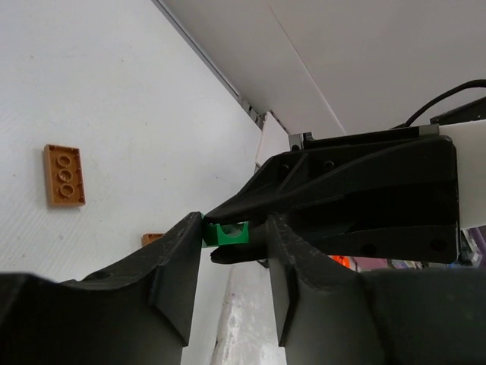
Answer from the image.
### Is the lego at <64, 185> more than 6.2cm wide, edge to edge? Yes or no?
No.

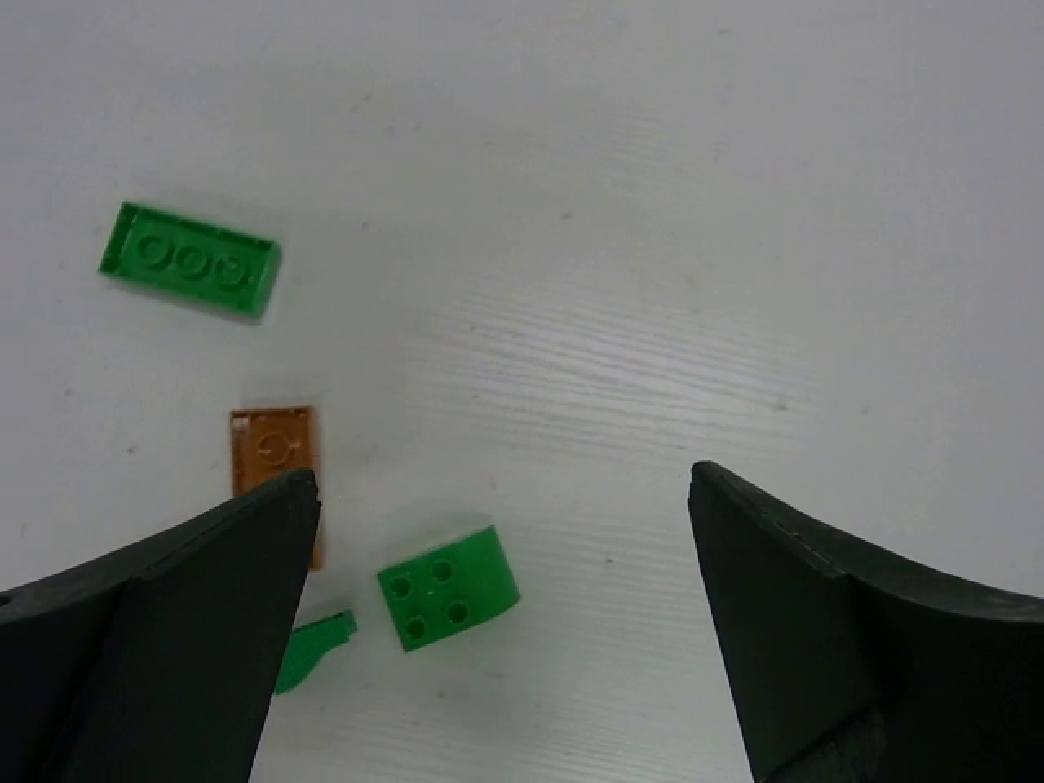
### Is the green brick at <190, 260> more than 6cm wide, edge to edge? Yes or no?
No.

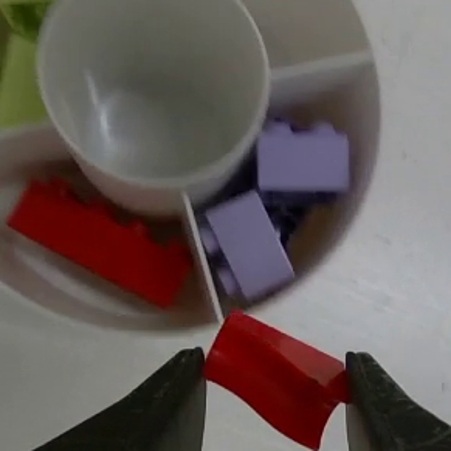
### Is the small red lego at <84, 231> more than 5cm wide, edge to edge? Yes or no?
No.

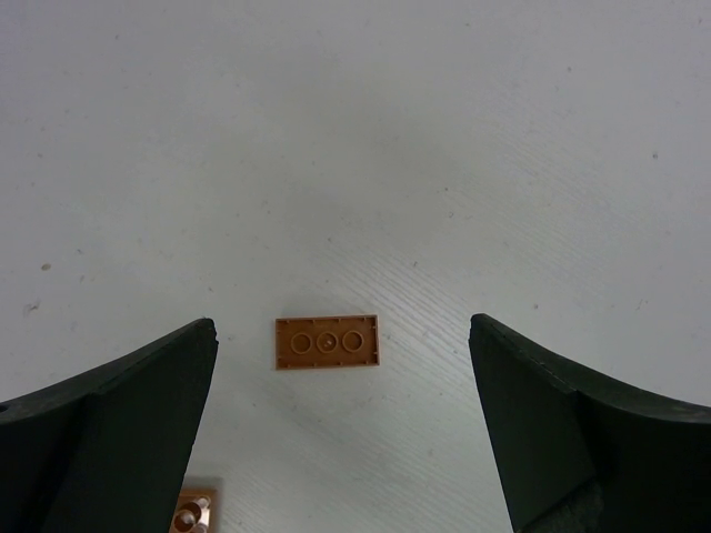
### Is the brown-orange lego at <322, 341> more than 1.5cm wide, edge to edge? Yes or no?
Yes.

